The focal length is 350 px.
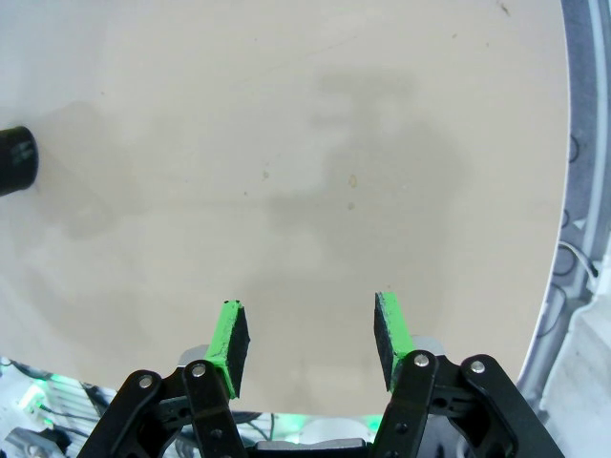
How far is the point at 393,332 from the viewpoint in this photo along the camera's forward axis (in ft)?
0.392

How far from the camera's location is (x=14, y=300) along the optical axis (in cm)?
38.5

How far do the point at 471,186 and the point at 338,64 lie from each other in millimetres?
163

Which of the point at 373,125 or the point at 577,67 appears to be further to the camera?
the point at 577,67

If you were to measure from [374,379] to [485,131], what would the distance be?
0.293 metres

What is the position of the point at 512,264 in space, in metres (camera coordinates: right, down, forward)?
(0.216, 0.030, 0.318)

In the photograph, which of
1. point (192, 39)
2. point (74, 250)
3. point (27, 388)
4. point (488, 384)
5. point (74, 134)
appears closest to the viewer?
point (488, 384)

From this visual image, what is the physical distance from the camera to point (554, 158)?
10.95 inches

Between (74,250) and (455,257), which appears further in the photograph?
(74,250)

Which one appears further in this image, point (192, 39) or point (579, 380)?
point (579, 380)

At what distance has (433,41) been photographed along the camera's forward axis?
25.6 cm

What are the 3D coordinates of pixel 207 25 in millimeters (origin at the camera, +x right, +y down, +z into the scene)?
(-89, -191, 264)

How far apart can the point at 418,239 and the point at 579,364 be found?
146.7 cm

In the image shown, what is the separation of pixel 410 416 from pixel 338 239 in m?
0.241

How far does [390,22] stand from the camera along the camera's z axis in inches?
10.00

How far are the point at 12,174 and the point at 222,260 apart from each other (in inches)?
10.48

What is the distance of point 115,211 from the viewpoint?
32.7cm

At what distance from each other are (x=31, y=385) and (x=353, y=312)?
2.760ft

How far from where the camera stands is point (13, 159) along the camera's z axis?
27.6 cm

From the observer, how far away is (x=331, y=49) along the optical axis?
0.266 meters

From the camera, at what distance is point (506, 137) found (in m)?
0.278

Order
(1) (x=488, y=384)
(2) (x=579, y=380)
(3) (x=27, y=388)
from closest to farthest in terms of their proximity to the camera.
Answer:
(1) (x=488, y=384) → (3) (x=27, y=388) → (2) (x=579, y=380)

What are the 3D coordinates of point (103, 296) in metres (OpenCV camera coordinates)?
(-0.244, 0.073, 0.363)
